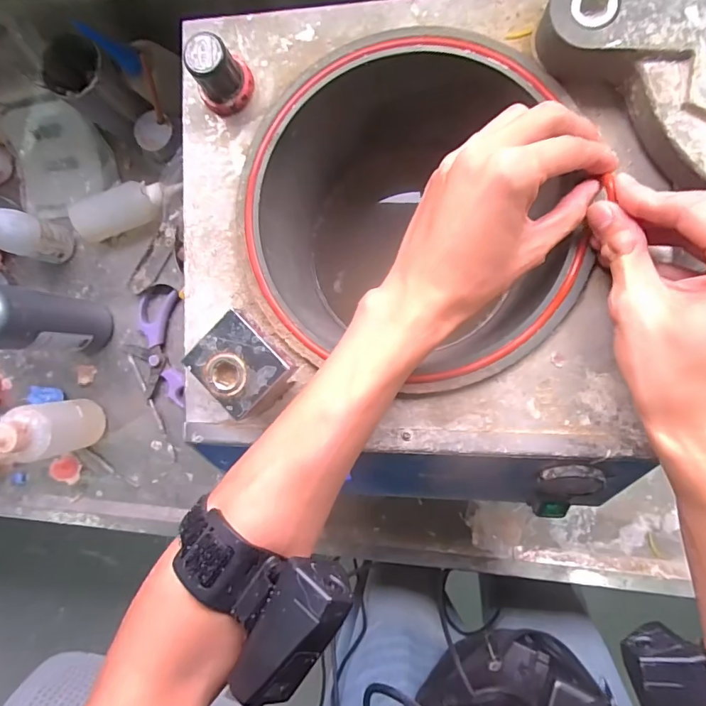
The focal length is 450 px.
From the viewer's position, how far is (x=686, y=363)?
0.682ft

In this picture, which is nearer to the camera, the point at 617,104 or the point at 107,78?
the point at 617,104

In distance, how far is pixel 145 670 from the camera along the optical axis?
205 millimetres

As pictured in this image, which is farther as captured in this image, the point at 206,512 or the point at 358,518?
the point at 358,518

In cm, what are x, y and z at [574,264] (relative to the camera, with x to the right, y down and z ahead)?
(13.4, -5.3, 27.0)

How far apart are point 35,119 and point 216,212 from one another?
46.4cm

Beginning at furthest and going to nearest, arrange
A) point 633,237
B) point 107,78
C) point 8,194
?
point 8,194
point 107,78
point 633,237

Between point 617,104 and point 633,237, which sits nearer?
point 633,237

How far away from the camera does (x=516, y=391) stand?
0.284 metres

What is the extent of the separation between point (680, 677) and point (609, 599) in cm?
59.8

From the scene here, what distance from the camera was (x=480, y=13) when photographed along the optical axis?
0.285m

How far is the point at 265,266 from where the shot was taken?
11.90 inches

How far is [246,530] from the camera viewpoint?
0.734 ft

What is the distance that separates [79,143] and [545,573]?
0.783m

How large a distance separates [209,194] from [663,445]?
31.3 cm

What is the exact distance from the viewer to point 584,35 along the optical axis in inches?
9.58

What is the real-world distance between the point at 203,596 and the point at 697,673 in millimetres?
242

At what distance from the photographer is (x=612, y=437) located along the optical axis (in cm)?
27.6

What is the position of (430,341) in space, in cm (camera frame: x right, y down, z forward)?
(4.2, -0.6, 24.3)

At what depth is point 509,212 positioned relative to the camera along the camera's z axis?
0.717 feet

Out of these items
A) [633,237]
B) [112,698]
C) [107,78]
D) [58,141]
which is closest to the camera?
[112,698]

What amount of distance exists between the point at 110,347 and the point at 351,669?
1.614ft

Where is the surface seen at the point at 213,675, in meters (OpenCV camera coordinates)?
(-0.070, 0.163, 0.226)
